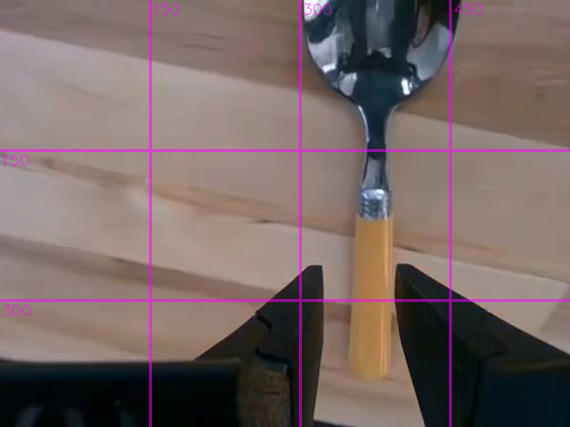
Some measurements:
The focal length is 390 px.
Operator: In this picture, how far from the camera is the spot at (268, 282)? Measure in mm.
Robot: about 181 millimeters
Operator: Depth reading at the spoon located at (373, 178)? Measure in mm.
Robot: about 136 millimeters
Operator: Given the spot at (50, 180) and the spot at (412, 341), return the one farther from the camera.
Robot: the spot at (50, 180)
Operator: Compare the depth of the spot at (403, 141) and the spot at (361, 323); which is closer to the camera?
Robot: the spot at (403, 141)
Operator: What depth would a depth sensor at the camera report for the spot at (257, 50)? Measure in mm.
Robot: about 126 millimeters
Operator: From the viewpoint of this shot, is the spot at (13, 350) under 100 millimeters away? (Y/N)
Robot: N
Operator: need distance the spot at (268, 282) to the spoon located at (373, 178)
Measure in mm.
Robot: about 75 millimeters
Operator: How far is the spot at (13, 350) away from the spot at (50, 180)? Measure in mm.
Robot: about 138 millimeters
